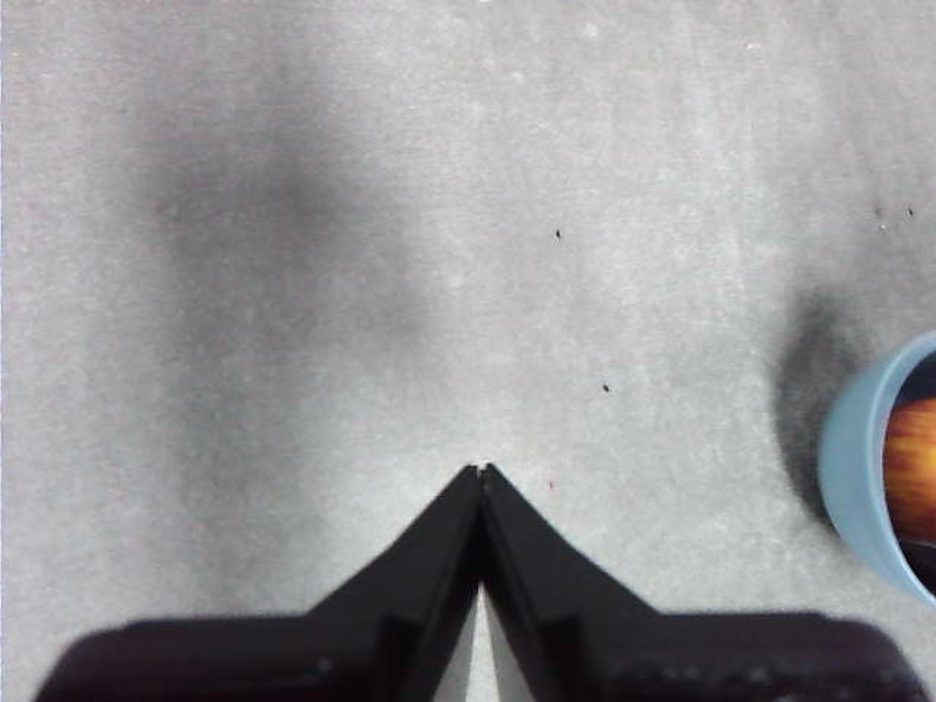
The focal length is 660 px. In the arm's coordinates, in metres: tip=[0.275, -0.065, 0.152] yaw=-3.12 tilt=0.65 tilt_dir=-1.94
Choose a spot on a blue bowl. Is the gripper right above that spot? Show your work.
Blue bowl: at (901, 376)
Spot straight below the gripper: (379, 511)
Gap right in the picture ≈ 0.207 m
Gap up in the picture ≈ 0.055 m
Picture right, in the arm's axes = (cos(yaw), sin(yaw)) = (cos(-3.12), sin(-3.12)) = (-1.000, -0.022)
Picture up, in the arm's axes = (-sin(yaw), cos(yaw)) = (0.022, -1.000)
Move = gap right * picture right + gap up * picture up = 0.207 * (-1.000, -0.022) + 0.055 * (0.022, -1.000) = (-0.206, -0.060) m
Target = tip + move = (0.275, -0.065) + (-0.206, -0.060) = (0.069, -0.125) m
Length of the move = sqrt((-0.206)^2 + (-0.060)^2) = 0.215 m
Lined up (within 0.02 m)? 0.215 >= 0.02, so no
